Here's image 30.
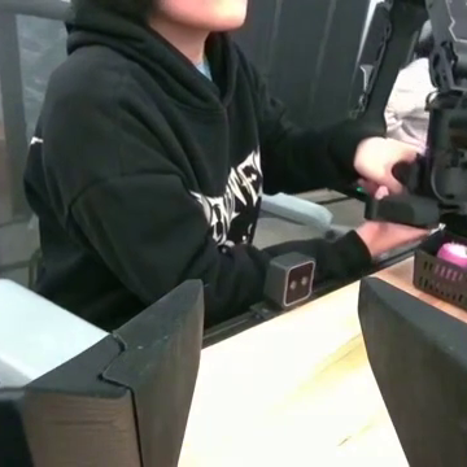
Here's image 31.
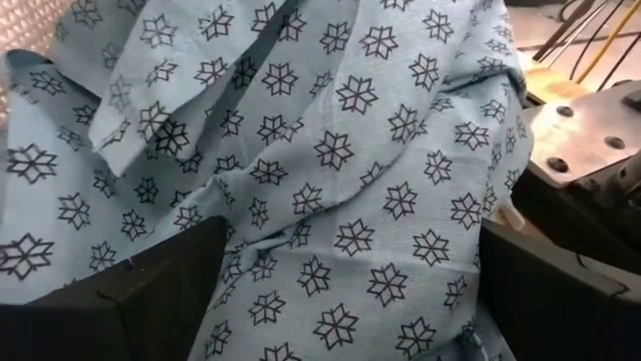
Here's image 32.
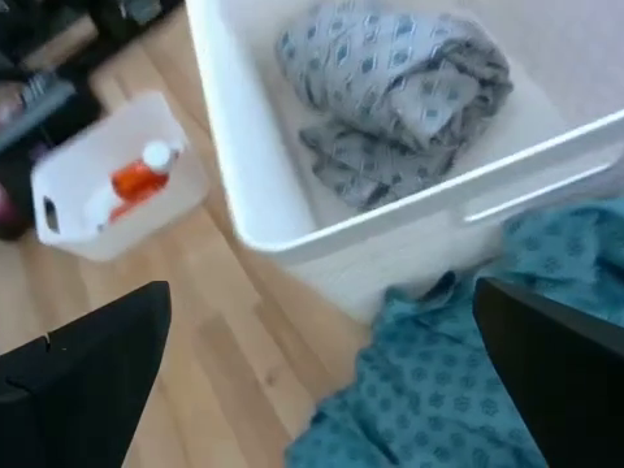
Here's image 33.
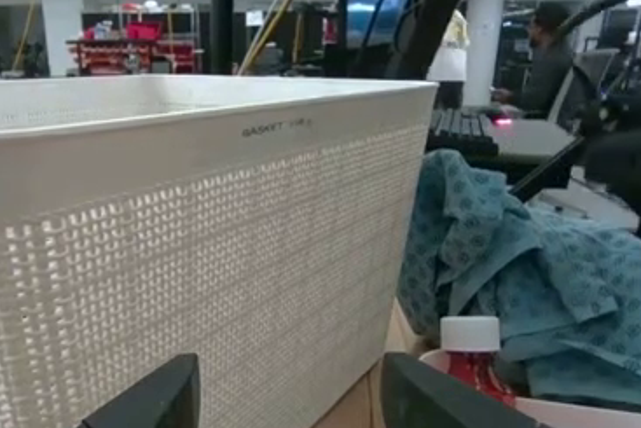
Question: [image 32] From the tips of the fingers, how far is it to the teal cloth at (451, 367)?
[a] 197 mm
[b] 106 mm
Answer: [a] 197 mm

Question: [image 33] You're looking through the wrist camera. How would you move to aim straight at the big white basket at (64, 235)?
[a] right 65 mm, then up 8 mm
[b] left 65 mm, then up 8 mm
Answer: [b] left 65 mm, then up 8 mm

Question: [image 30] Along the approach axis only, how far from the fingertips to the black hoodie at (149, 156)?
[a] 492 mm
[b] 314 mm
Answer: [b] 314 mm

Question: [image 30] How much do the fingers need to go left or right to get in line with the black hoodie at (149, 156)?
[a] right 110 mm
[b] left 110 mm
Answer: [b] left 110 mm

